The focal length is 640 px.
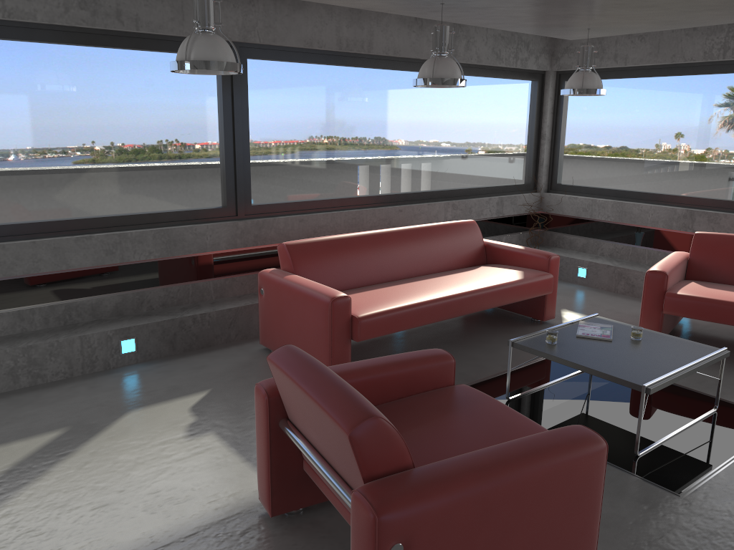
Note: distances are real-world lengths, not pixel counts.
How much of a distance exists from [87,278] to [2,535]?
235 cm

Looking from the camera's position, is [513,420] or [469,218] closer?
[513,420]

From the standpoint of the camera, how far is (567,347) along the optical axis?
410cm

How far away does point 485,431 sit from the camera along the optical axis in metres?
2.77

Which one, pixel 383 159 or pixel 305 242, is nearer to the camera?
pixel 305 242

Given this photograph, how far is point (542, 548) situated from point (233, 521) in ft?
4.67

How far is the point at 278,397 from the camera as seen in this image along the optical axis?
2817 mm

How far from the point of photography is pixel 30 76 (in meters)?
4.49

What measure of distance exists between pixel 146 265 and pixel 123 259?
189 mm

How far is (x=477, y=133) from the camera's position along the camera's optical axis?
7412 millimetres

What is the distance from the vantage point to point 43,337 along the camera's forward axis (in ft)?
14.9

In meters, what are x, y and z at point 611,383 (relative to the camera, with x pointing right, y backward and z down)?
(1.77, -4.61, 0.79)

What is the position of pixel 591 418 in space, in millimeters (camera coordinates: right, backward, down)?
(1435, -4059, 918)

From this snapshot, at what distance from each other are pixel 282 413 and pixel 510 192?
5.70 meters

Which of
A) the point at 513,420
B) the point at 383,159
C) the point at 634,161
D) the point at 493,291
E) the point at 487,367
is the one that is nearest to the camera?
the point at 513,420

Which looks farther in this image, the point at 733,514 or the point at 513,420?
the point at 733,514

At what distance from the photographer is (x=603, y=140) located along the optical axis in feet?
24.8

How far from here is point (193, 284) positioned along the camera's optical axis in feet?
17.7

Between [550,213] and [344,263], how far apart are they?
3.84 meters

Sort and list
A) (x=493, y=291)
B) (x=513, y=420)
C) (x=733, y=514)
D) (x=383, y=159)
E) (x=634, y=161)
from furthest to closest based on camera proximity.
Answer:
(x=634, y=161) → (x=383, y=159) → (x=493, y=291) → (x=733, y=514) → (x=513, y=420)

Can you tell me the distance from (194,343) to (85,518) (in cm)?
225

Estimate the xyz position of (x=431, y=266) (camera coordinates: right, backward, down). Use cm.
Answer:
(60, -586, -8)

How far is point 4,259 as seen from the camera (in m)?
4.47
